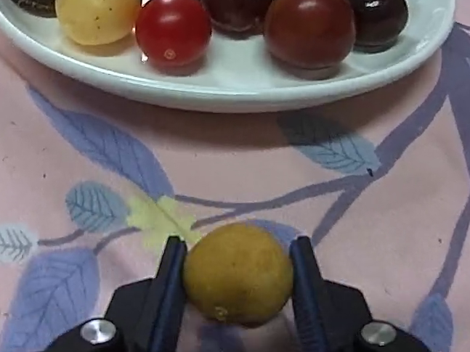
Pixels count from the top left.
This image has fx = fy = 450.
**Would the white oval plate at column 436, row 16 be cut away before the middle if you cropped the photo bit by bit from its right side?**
yes

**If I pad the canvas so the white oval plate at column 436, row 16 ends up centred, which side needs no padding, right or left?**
left

